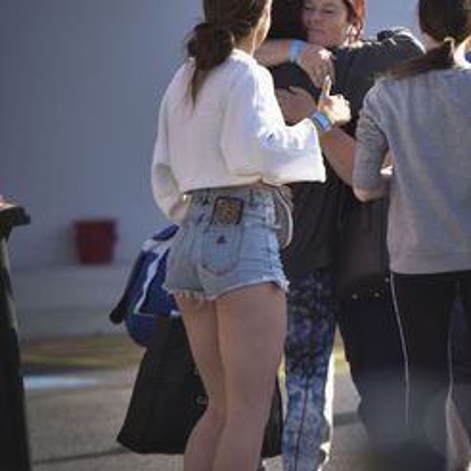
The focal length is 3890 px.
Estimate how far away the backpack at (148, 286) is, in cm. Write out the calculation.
Opposite edges: (176, 226), (127, 333)
Actual size ≈ 36.9 cm
Size in pixels = sqrt((176 - 127)^2 + (333 - 226)^2) = 118 px
Depth = focal length * actual size / size in pixels = 3890 * 36.9 / 118 = 1216.4 cm
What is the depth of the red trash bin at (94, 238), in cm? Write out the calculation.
Opposite edges: (94, 217), (94, 264)
Actual size ≈ 30.2 cm
Size in pixels = 264 - 217 = 47 px
Depth = focal length * actual size / size in pixels = 3890 * 30.2 / 47 = 2499.5 cm
